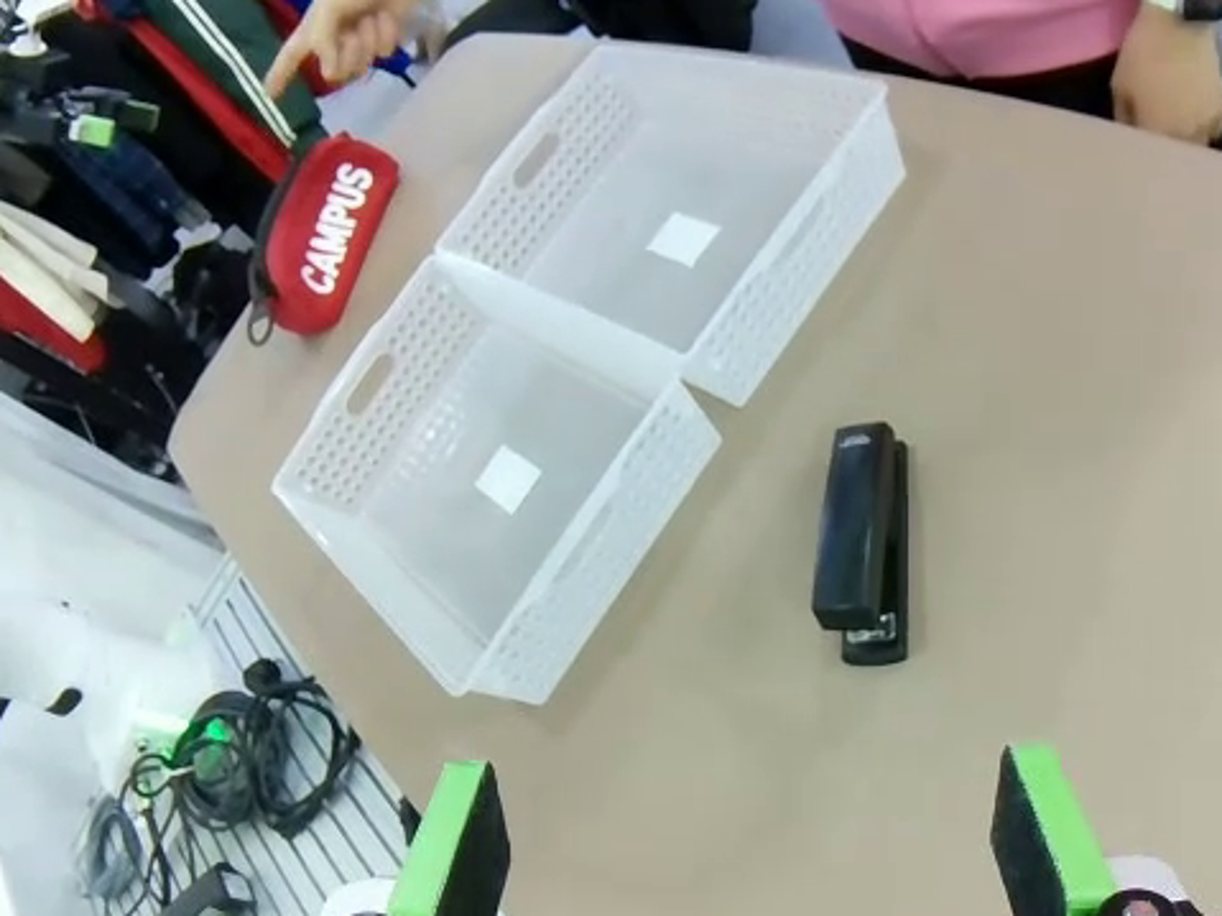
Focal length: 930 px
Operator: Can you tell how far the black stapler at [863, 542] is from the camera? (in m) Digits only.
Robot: 0.422
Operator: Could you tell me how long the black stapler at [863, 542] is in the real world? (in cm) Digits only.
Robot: 11.9
